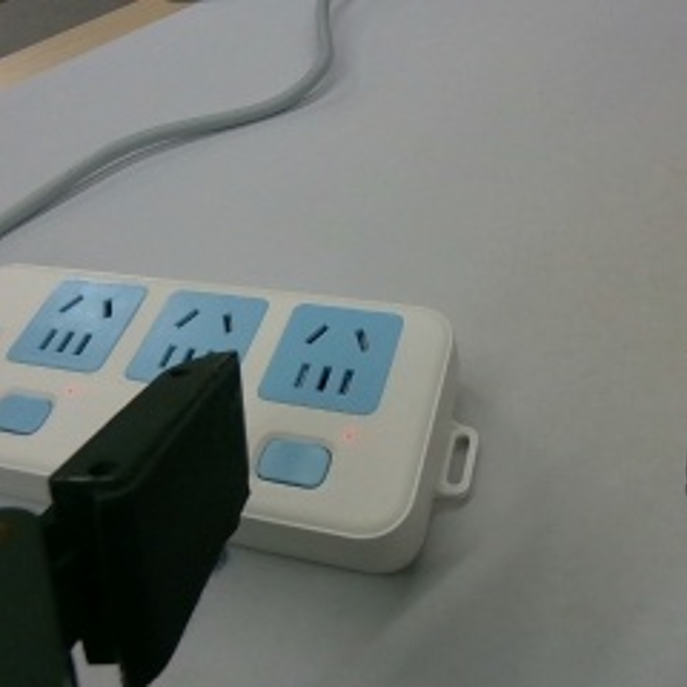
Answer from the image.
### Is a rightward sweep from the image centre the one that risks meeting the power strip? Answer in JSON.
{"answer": "no"}

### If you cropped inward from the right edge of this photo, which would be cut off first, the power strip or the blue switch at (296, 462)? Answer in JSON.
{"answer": "the blue switch"}

